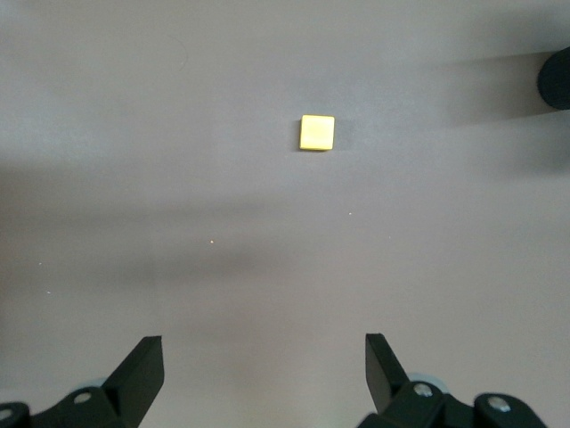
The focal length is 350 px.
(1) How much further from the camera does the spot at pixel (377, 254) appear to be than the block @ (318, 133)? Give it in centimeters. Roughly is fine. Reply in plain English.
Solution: Relative to the camera, the spot at pixel (377, 254) is deeper than the block @ (318, 133) by 8 centimetres.
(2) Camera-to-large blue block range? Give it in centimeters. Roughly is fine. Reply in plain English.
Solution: I'd need a view that shows the large blue block, and this one doesn't.
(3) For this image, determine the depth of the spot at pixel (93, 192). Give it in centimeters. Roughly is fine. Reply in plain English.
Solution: From the viewpoint of this photo, the spot at pixel (93, 192) is 59 centimetres away.
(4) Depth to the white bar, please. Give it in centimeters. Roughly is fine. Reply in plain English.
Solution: This photo doesn't show any white bar.
